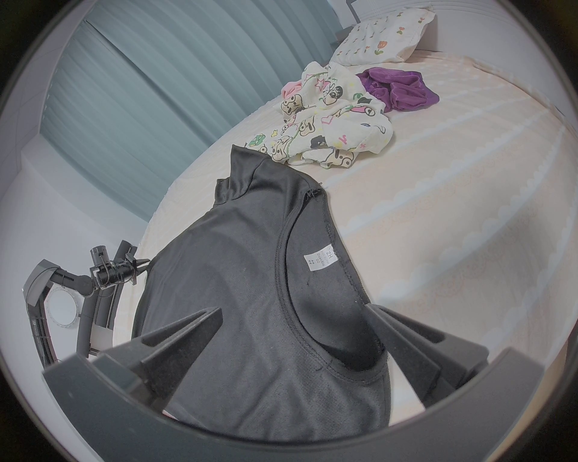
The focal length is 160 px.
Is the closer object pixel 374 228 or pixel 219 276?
pixel 374 228

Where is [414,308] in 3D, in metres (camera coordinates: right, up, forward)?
(0.097, -0.059, 0.092)

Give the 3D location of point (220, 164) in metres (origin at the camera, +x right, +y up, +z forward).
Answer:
(-0.262, 0.257, 0.545)

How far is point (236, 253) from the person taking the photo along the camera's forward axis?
0.733 ft

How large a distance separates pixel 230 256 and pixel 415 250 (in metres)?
0.23

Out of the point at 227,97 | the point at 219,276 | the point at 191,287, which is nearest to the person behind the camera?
the point at 219,276

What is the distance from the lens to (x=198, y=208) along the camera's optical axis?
0.42 m

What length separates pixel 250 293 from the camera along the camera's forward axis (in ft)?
0.58

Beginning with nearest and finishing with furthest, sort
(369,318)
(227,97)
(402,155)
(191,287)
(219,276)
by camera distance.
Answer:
(369,318) < (402,155) < (219,276) < (191,287) < (227,97)

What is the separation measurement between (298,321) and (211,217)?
278mm

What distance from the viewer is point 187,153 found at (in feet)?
4.42

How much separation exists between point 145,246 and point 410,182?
3.571 feet

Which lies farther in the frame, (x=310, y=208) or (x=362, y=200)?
(x=310, y=208)

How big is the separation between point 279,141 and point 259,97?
4.305ft

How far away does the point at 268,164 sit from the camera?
0.846 ft

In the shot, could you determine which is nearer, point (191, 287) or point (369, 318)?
point (369, 318)

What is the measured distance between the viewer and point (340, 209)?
0.576 feet

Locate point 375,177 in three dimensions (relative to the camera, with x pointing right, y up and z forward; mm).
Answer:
(107, 66, 171)

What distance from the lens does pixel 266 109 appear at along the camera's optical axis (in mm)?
711

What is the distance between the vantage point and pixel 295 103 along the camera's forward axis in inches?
10.39

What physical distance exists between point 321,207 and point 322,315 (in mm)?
121

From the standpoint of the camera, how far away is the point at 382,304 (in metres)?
0.11

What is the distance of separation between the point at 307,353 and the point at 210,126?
1.71 m
